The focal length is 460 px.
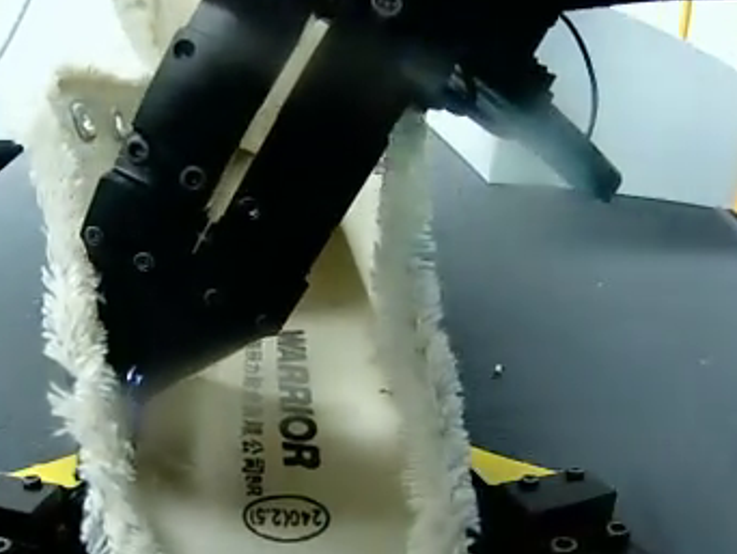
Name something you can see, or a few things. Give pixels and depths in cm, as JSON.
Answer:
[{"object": "insole", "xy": [283, 423], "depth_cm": 11.6}]

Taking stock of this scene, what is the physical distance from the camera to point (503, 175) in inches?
11.94

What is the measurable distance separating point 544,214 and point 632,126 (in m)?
0.121

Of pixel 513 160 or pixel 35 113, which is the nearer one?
pixel 35 113

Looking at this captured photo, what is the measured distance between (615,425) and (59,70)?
0.666ft

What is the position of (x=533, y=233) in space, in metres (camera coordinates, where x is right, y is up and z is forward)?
(0.097, 0.025, 0.253)

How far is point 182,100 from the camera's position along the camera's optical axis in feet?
0.229

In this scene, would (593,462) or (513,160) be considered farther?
(513,160)

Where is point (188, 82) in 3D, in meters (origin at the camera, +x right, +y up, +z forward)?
(-0.030, 0.034, 0.069)

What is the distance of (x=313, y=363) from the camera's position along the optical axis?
0.436 feet

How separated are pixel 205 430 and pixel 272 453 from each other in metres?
0.019

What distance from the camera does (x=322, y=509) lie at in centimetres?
9.6

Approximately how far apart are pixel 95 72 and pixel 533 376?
17.2 cm

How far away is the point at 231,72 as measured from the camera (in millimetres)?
69

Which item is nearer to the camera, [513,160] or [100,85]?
[100,85]

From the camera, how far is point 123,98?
3.96 inches

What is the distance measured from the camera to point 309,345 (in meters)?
0.137

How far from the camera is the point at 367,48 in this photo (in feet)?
0.221
